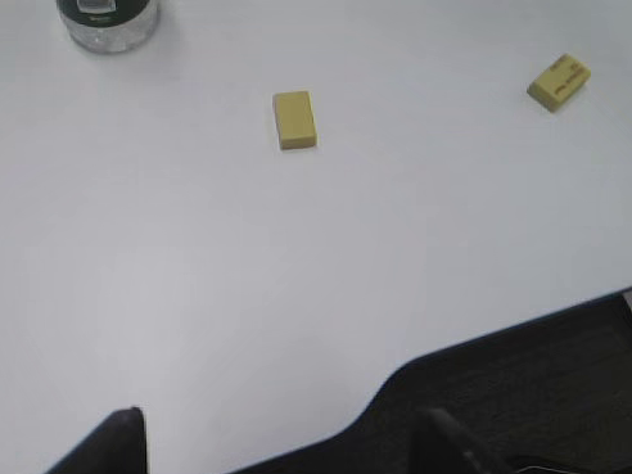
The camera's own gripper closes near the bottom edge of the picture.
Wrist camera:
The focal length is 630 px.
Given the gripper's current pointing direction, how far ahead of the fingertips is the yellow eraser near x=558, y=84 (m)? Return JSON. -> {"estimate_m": 0.303}
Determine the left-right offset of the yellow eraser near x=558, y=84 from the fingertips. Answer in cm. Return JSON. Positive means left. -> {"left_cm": -17.4}
